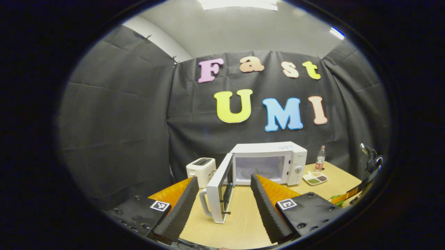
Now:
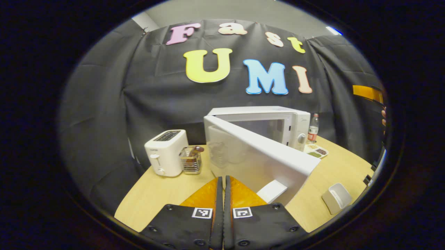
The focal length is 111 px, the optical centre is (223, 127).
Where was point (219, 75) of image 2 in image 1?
[243, 116]
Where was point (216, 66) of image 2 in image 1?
[240, 108]
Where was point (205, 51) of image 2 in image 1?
[231, 93]
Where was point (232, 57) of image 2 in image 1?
[253, 97]
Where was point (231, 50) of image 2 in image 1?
[251, 91]
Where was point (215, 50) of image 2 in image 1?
[238, 92]
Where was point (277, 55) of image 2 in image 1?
[293, 88]
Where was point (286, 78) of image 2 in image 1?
[301, 112]
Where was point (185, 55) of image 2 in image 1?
[215, 95]
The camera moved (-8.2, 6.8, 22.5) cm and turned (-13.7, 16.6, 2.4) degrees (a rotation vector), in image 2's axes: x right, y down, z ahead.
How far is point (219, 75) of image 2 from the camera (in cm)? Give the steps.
Same point in image 1: (243, 116)
Lens distortion: too large to triangulate
Estimated depth ≈ 71.0 cm
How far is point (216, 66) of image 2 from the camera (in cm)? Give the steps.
Same point in image 1: (240, 108)
Lens distortion: too large to triangulate
Estimated depth ≈ 70.7 cm
